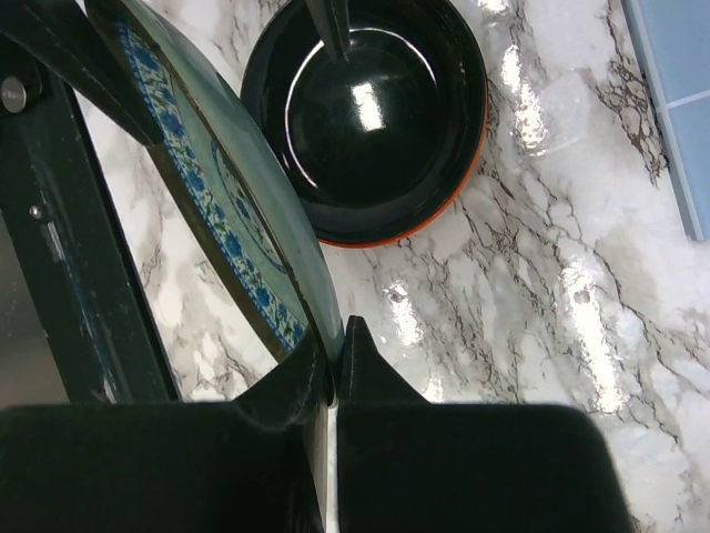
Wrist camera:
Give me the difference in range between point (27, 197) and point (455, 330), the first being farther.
10.9 cm
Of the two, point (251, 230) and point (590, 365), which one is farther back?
point (590, 365)
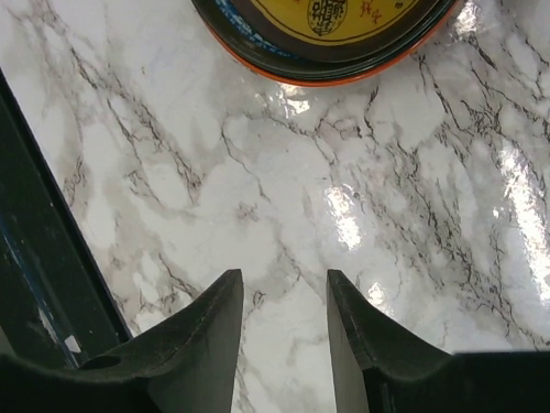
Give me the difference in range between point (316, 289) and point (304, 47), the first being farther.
7.4 cm
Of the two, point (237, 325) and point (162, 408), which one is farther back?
point (237, 325)
